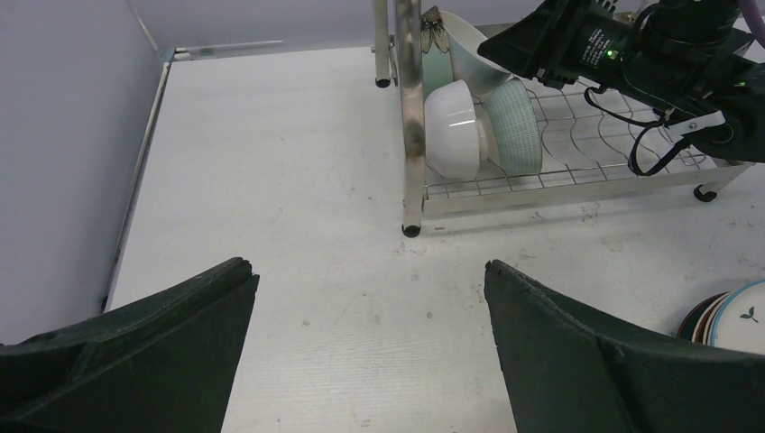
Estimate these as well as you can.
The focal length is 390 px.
1. What gripper opening do I need for the mint-green bowl?
4.4cm
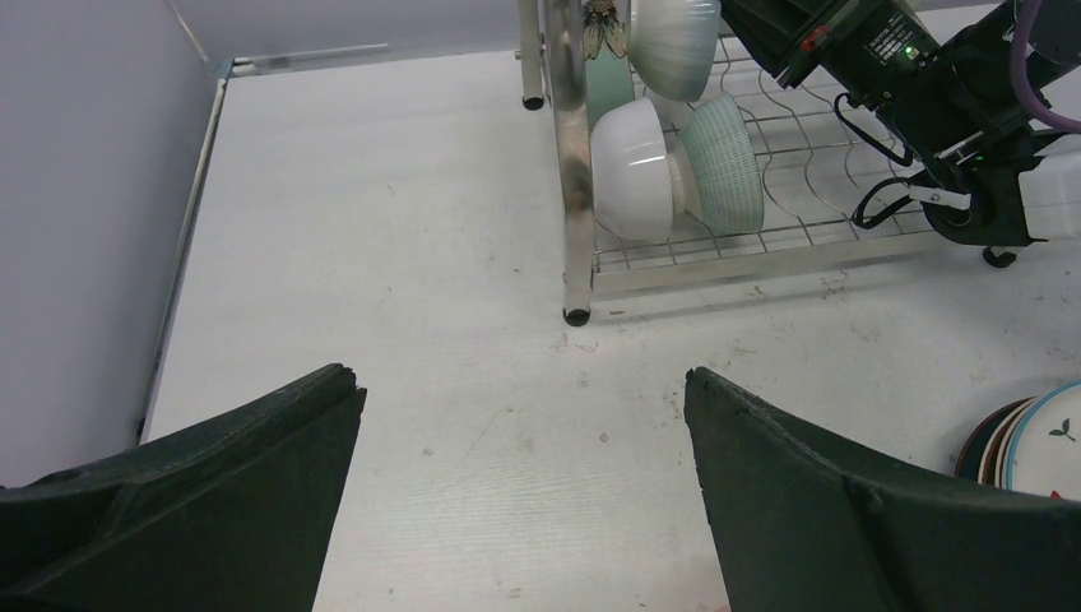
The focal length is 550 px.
2. What gripper opening do I need for the ribbed mint-green bowl seen at x=720, y=145?
4.3cm
